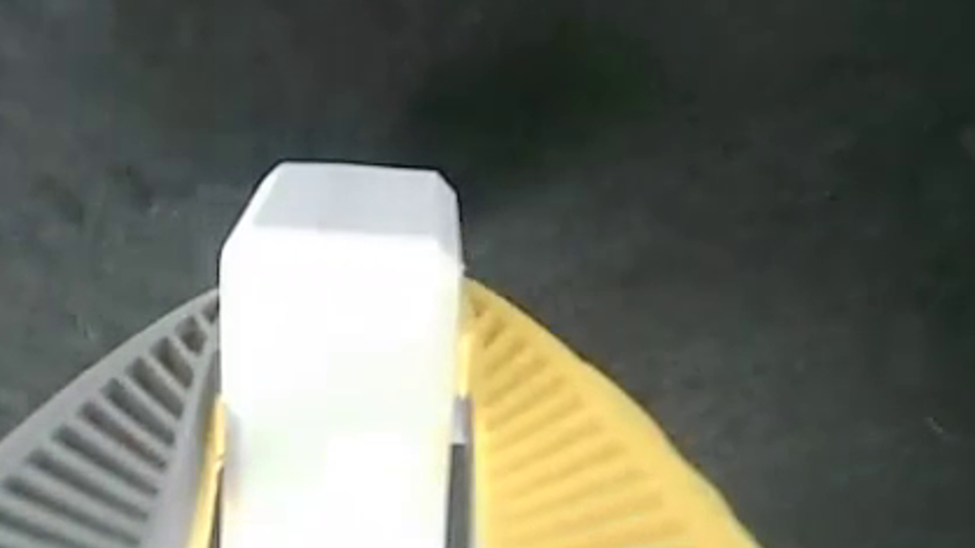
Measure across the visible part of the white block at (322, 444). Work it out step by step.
Actual span: about 2.3 cm
Edge pixels: (227, 444), (451, 444)
Apparent span = 451 - 227 = 224 px
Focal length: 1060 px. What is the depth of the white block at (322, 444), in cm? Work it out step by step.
Distance from the camera = focal length * actual span / apparent span = 1060 * 2.3 / 224 = 10.9 cm
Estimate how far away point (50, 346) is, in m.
0.150
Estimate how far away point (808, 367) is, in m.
0.138
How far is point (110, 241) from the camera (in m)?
0.143
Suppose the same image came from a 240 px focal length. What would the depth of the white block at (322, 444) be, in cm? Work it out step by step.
Distance from the camera = focal length * actual span / apparent span = 240 * 2.3 / 224 = 2.5 cm
